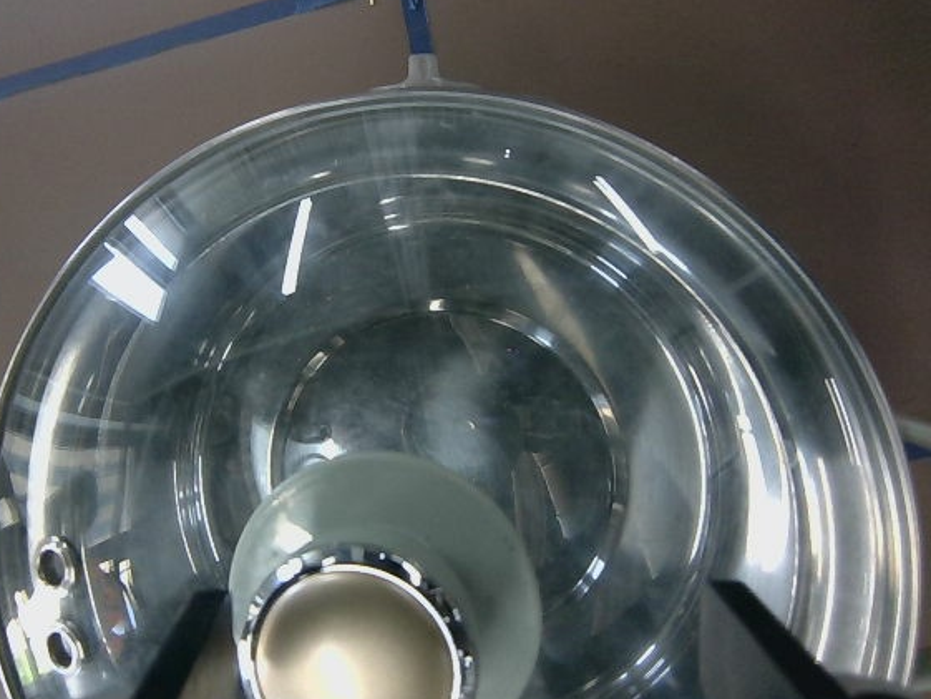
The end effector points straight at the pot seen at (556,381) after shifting 43 millimetres to the right and 25 millimetres up.
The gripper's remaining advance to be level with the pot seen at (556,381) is 123 millimetres.
